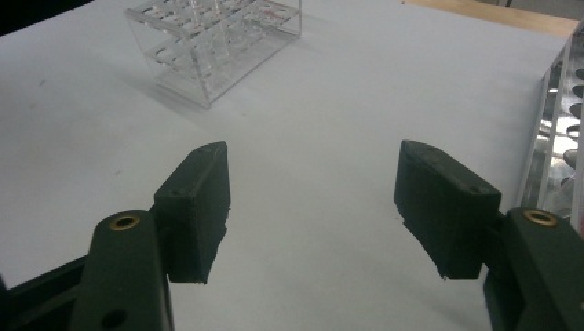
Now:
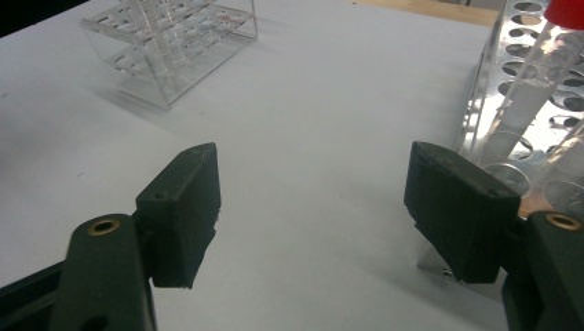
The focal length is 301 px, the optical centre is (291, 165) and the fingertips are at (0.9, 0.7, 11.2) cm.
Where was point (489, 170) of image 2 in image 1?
out of view
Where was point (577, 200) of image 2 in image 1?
out of view
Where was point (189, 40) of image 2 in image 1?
[232, 35]
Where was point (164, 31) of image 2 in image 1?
[212, 25]
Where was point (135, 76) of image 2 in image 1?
[176, 71]
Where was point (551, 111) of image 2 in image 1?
out of view
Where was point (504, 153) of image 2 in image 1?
out of view
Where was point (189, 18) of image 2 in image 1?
[237, 12]
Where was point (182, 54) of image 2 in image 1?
[226, 50]
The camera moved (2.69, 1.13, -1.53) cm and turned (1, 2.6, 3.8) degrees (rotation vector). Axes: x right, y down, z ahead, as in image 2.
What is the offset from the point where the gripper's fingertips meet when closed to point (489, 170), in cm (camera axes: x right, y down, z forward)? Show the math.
Same point in image 1: out of view, so can't triangulate
Estimated depth ≈ 13.4 cm
Right of the camera = (x - centre x) · depth / focal length = (489 - 291) · 13.4 / 301 = 8.8 cm
Down from the camera = (y - centre y) · depth / focal length = (170 - 165) · 13.4 / 301 = 0.2 cm
Offset = (right, down, depth) - fingertips = (8.8, 0.2, 13.4) - (0.9, 0.7, 11.2) = (7.9, -0.5, 2.2) cm
Between the fingers? no
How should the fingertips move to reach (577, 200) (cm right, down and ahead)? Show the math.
Same point in image 1: out of view, so can't triangulate
Estimated depth ≈ 12.3 cm
Right of the camera = (x - centre x) · depth / focal length = (577 - 291) · 12.3 / 301 = 11.7 cm
Down from the camera = (y - centre y) · depth / focal length = (200 - 165) · 12.3 / 301 = 1.4 cm
Offset = (right, down, depth) - fingertips = (11.7, 1.4, 12.3) - (0.9, 0.7, 11.2) = (10.8, 0.7, 1.1) cm
Between the fingers? no
